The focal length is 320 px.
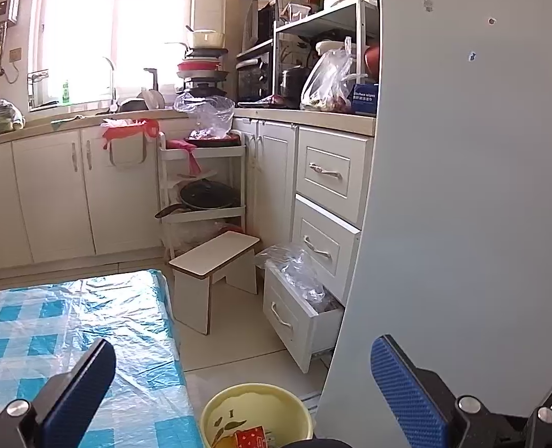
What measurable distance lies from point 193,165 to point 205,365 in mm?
763

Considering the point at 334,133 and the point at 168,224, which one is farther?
the point at 168,224

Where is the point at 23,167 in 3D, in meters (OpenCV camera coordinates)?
(-1.191, -0.309, 1.138)

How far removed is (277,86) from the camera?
1.41 m

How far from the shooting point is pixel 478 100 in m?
0.29

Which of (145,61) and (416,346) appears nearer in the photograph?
(416,346)

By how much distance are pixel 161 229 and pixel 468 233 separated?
55.73 inches

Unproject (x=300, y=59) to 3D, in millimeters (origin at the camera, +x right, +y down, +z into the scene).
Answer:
(138, -834, 1436)

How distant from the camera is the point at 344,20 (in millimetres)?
1028

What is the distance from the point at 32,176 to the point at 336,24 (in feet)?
5.03

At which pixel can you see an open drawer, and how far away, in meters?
(295, 315), 0.873 meters

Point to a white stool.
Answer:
(218, 269)

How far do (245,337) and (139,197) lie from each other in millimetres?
858

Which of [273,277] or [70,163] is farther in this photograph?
[70,163]

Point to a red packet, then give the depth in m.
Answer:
(251,446), 0.567 m

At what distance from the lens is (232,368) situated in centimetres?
95.7

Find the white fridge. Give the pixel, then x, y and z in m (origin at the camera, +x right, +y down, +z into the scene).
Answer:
(500, 218), at (0.253, -0.013, 0.288)

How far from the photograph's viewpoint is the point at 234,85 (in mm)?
1870

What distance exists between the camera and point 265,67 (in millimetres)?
1448

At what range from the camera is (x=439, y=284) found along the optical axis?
1.232ft

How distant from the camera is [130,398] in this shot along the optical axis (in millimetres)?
351
